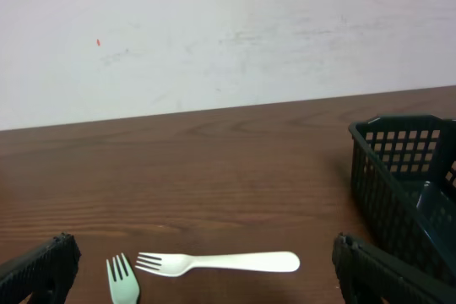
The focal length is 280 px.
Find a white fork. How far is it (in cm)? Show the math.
Pixel: (218, 263)
Opposite edges: (136, 264), (300, 263)
Apparent span = √((300 - 136)² + (264 - 263)²) = 164 px
Actual span ≈ 16.6 cm
Distance = focal length · actual span / apparent span = 280 · 16.6 / 164 = 28.3 cm
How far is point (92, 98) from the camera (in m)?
0.58
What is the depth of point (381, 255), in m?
0.07
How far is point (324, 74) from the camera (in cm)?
56.4
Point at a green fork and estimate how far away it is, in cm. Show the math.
Pixel: (123, 283)
Opposite edges: (108, 281), (135, 277)
Apparent span = √((135 - 108)² + (281 - 277)²) = 27 px
Actual span ≈ 2.8 cm
Distance = focal length · actual span / apparent span = 280 · 2.8 / 27 = 29.0 cm
